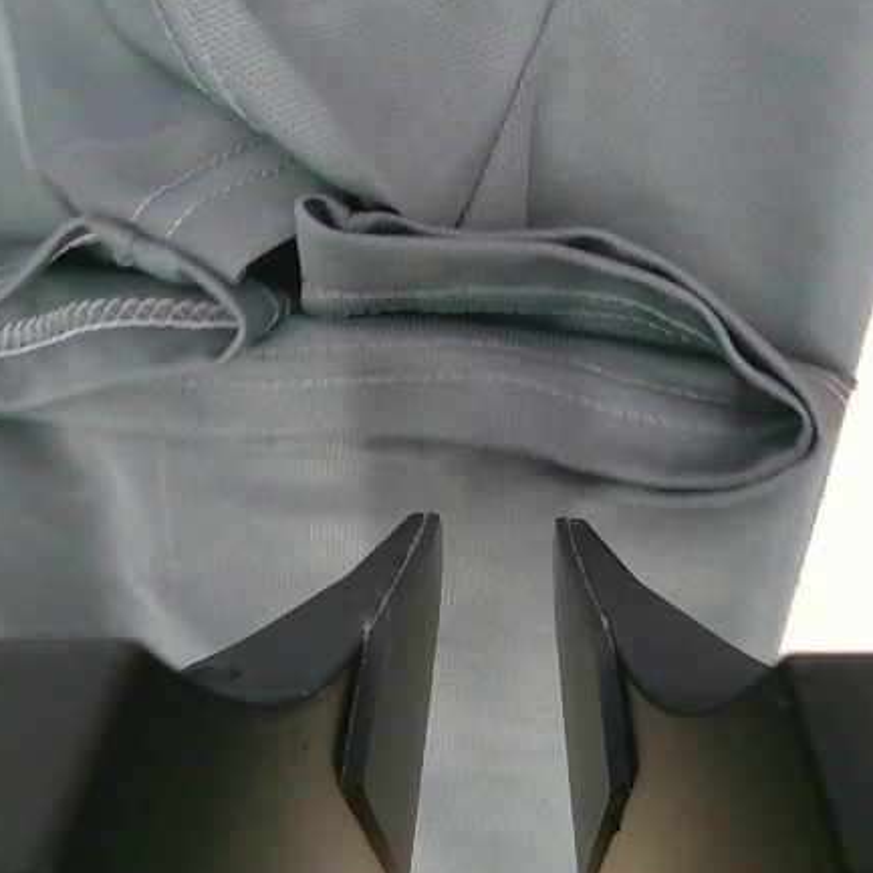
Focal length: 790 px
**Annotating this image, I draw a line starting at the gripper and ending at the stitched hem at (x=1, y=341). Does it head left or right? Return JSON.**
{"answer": "left"}

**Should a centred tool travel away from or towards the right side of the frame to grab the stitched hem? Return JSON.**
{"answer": "away from"}

